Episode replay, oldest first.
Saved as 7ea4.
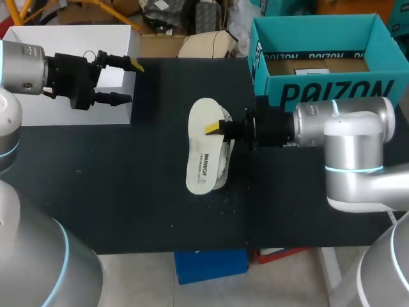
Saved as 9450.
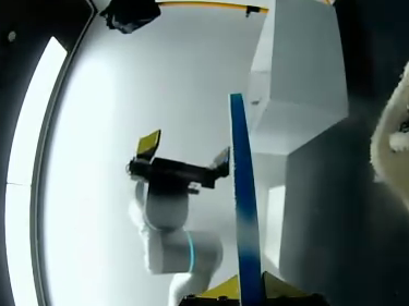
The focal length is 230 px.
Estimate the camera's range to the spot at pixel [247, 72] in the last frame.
around 167.8 centimetres
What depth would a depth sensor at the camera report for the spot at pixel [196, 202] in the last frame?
around 152.0 centimetres
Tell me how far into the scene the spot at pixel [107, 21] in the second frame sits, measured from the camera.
around 134.3 centimetres
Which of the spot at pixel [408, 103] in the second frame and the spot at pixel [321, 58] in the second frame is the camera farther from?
the spot at pixel [321, 58] in the second frame
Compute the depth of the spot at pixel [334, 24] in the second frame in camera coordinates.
around 37.6 centimetres
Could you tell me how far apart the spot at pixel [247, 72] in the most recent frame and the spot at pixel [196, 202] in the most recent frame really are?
around 103.7 centimetres
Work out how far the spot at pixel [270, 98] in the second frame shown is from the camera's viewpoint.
around 34.5 centimetres
